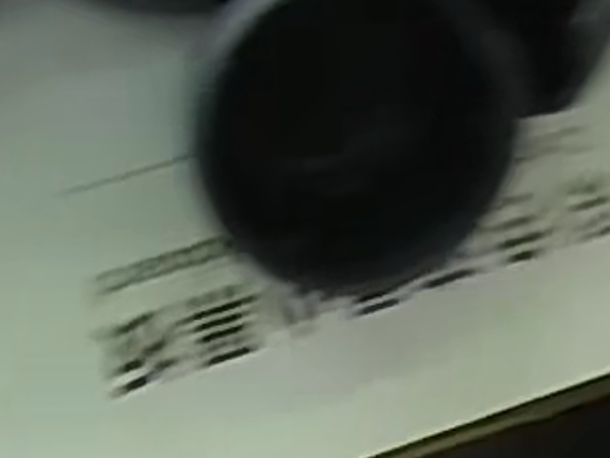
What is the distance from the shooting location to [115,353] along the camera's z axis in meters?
0.241

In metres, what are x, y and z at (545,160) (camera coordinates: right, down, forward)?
(0.051, -0.014, 0.254)

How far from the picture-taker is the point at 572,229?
0.825ft

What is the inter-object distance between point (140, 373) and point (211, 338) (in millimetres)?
15

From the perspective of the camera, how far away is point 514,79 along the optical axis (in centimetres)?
21.8

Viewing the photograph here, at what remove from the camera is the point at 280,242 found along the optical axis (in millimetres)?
218

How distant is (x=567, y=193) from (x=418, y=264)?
4.5 centimetres

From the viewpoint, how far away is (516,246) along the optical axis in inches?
9.85

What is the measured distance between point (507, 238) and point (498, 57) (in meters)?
0.047

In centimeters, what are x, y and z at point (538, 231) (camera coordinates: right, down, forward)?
(4.8, 0.1, 25.1)

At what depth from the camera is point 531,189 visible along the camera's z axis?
25.2cm

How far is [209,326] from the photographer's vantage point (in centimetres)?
24.3

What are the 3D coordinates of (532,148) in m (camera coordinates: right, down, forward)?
(0.048, -0.017, 0.254)

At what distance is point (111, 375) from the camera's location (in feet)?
0.787

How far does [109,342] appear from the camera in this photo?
9.49 inches

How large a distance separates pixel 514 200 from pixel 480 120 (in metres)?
0.033
